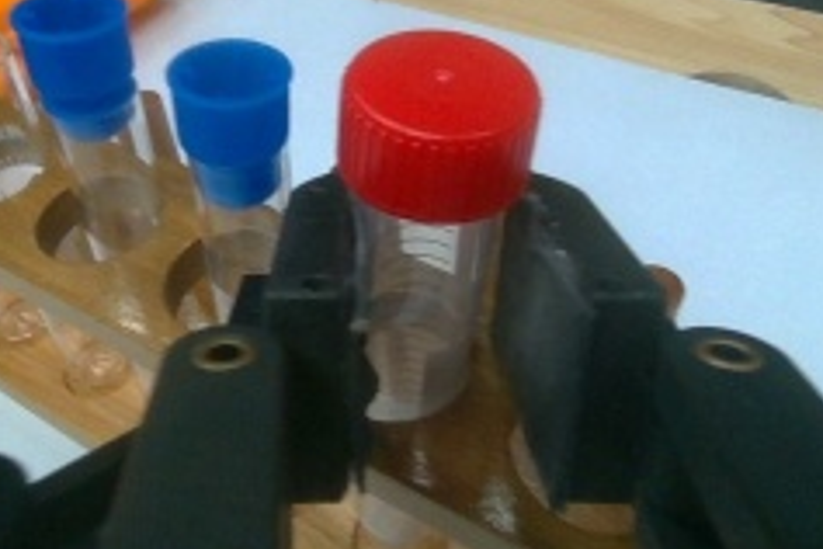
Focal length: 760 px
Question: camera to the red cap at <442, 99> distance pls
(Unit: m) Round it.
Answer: 0.06

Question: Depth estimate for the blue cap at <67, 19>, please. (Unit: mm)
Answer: 107

